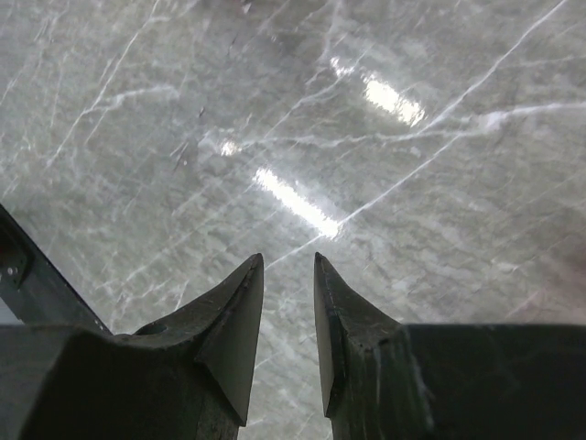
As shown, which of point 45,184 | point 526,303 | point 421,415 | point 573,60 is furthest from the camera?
point 45,184

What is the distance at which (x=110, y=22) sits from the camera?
1.316 ft

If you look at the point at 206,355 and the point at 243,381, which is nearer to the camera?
the point at 206,355

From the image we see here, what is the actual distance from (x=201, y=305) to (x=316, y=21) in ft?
0.917

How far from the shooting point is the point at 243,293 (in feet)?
0.332

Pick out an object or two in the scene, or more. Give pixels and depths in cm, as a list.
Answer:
- table (412, 183): 27.9 cm

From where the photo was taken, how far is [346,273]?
31.1 centimetres

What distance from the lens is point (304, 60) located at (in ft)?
1.004

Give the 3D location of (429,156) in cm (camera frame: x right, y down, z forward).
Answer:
(9.8, -4.7, 27.1)

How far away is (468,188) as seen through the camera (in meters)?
0.262

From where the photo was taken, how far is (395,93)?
277 millimetres

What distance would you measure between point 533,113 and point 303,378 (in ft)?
0.947

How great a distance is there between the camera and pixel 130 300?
1.436ft

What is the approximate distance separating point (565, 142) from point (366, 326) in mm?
236

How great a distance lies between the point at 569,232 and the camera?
0.780 ft

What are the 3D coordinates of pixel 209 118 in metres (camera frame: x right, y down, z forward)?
(-0.090, -0.098, 0.356)

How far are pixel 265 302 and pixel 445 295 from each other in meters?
0.164

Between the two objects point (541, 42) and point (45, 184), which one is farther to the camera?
point (45, 184)
